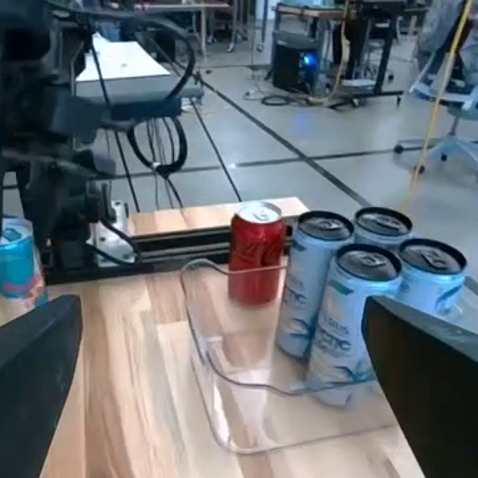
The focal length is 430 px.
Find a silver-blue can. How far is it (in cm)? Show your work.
Pixel: (433, 259)
Edge pixels: (402, 268), (462, 286)
Size in pixels = sqrt((462 - 402)^2 + (286 - 268)^2) = 63 px
Physical size: about 5.0 cm
Distance from the camera = focal length * physical size / size in pixels = 430 * 5.0 / 63 = 34.1 cm
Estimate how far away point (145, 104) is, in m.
0.93
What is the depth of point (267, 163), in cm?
316.5
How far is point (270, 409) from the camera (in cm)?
42.4
